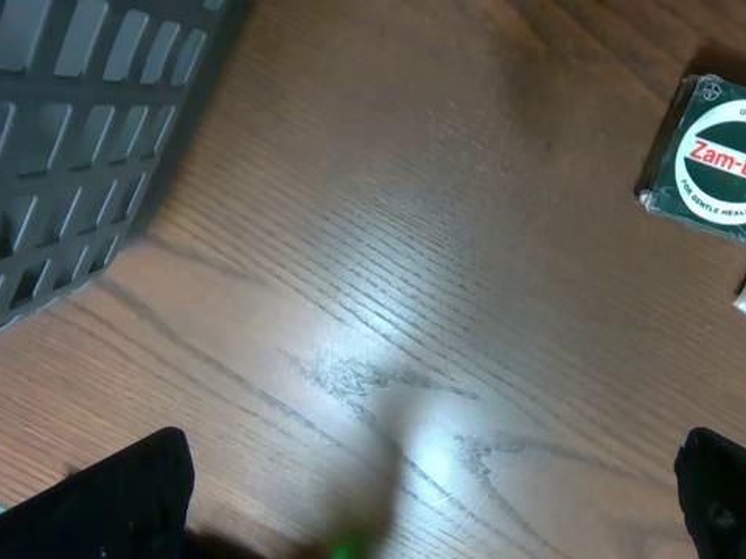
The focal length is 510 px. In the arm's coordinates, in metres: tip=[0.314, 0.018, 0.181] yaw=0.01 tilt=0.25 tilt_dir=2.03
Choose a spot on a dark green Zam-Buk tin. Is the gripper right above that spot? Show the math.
Dark green Zam-Buk tin: at (742, 142)
Where the gripper would land: (465, 261)
Offset right in the image ~ 0.125 m
Offset up in the image ~ 0.066 m
Image right, in the arm's axes = (cos(yaw), sin(yaw)) = (cos(0.01), sin(0.01)) = (1.000, 0.010)
Image up, in the arm's axes = (-sin(yaw), cos(yaw)) = (-0.010, 1.000)
Move = offset right * image right + offset up * image up = 0.125 * (1.000, 0.010) + 0.066 * (-0.010, 1.000) = (0.124, 0.067) m
New position = tip + move = (0.314, 0.018) + (0.124, 0.067) = (0.438, 0.085) m
Distance to move = sqrt(0.124**2 + 0.067**2) = 0.141 m
Lined up (within 0.02 m)? 0.141 >= 0.02, so no
